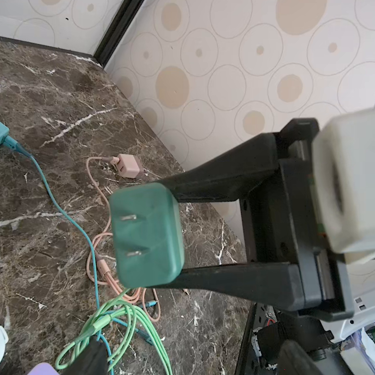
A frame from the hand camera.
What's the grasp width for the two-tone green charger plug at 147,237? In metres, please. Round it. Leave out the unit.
0.03
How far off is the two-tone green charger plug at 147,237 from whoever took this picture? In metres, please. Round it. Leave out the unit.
0.11
